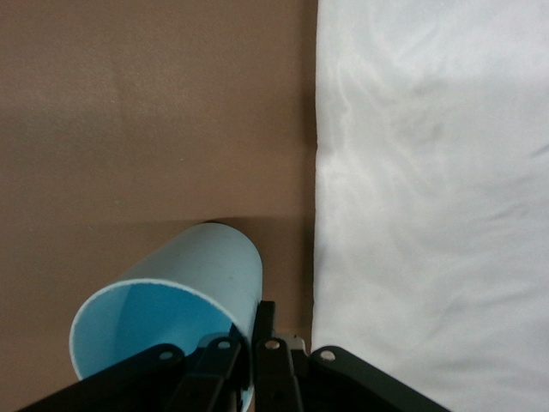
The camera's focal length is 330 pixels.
For this image, is the tilted blue cup at pixel (202,269) less than 9 centimeters away from the camera?
Answer:
Nope
At what distance from the camera does the cloth at pixel (430,172) appear?
Answer:
Approximately 18.6 centimeters
Can you measure the tilted blue cup at pixel (202,269) to the cloth at pixel (430,172)?
Answer:
Approximately 13.6 centimeters
